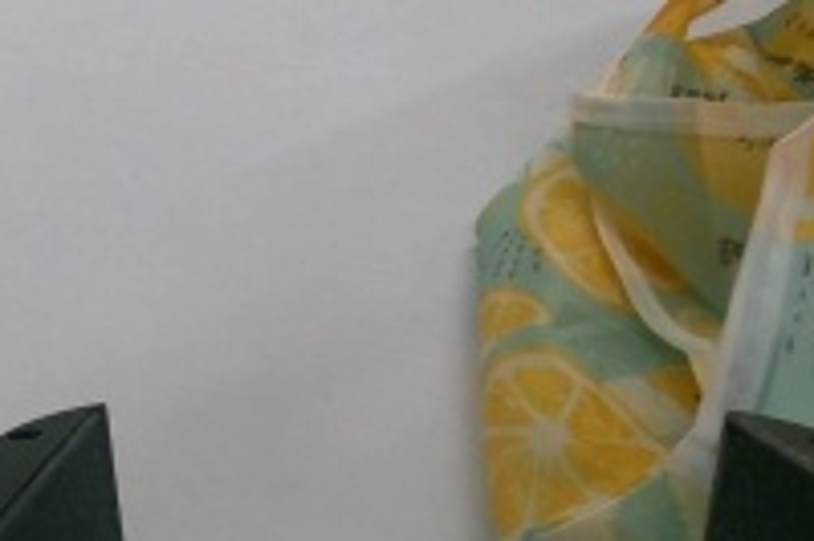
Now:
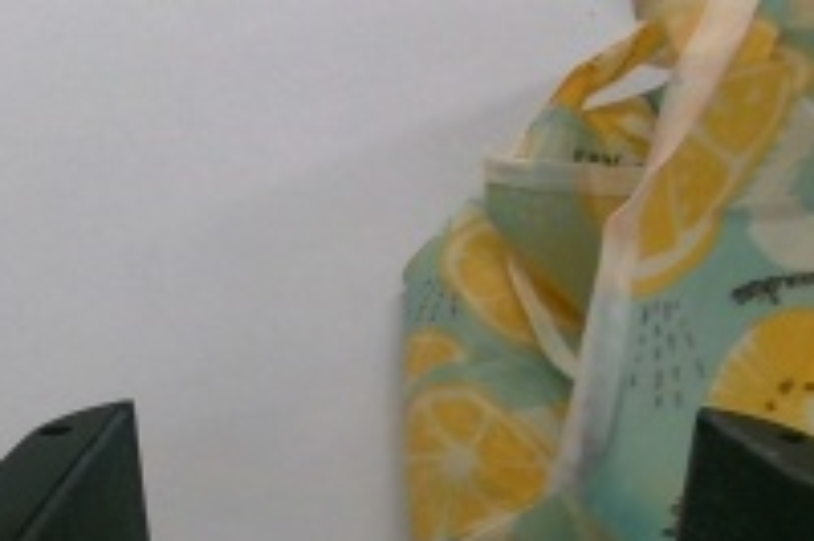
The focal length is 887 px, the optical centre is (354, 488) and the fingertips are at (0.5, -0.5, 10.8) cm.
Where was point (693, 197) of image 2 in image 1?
out of view
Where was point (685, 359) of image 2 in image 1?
out of view
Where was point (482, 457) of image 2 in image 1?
[573, 432]
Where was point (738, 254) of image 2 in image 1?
out of view
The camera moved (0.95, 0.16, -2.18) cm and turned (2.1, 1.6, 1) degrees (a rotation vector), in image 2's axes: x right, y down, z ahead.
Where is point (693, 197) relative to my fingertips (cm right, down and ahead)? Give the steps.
Same point in image 1: out of view, so can't triangulate
Depth ≈ 15.7 cm
Right of the camera = (x − centre x) × depth / focal length = (693 − 354) × 15.7 / 887 = 6.0 cm
Down from the camera = (y − centre y) × depth / focal length = (197 − 488) × 15.7 / 887 = -5.2 cm
Offset = (right, down, depth) − fingertips = (6.0, -5.2, 15.7) − (0.5, -0.5, 10.8) = (5.5, -4.7, 4.9) cm
Is that point where the fingertips would close? no
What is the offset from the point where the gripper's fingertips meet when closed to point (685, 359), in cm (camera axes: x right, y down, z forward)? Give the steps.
Same point in image 1: out of view, so can't triangulate
Depth ≈ 14.6 cm
Right of the camera = (x − centre x) × depth / focal length = (685 − 354) × 14.6 / 887 = 5.4 cm
Down from the camera = (y − centre y) × depth / focal length = (359 − 488) × 14.6 / 887 = -2.1 cm
Offset = (right, down, depth) − fingertips = (5.4, -2.1, 14.6) − (0.5, -0.5, 10.8) = (4.9, -1.6, 3.8) cm
Is that point where the fingertips would close? no
